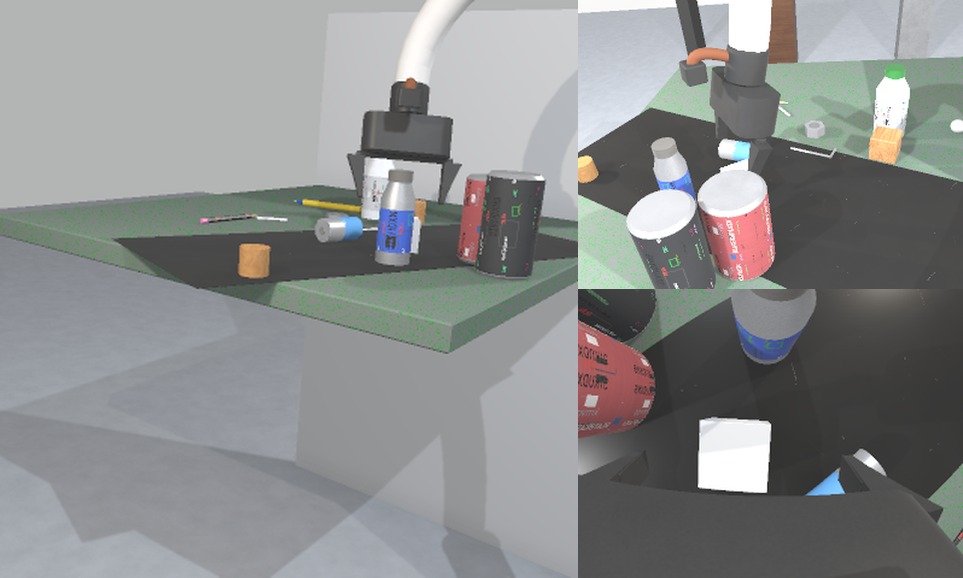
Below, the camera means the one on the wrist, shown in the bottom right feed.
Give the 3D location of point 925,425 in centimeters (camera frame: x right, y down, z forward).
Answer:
(14.9, -0.2, 19.4)

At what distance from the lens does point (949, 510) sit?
20.9 centimetres

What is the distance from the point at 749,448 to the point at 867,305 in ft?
0.54

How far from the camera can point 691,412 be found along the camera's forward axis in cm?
18.0

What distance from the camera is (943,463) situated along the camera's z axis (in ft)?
0.66

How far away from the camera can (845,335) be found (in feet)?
0.59

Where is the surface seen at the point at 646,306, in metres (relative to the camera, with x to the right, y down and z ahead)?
(-0.099, -0.098, 0.149)

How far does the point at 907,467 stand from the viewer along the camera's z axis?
0.20 meters

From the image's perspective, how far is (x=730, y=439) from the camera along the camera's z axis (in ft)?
0.46

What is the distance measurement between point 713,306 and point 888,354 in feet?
0.52

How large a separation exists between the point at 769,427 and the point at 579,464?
192 millimetres

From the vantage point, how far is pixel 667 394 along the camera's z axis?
6.96 inches

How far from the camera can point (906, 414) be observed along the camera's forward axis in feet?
0.63

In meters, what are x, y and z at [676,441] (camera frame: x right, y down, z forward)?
(-0.076, 0.008, 0.181)

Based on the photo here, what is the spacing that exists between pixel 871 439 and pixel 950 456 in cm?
10.6

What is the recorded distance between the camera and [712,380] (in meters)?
0.18
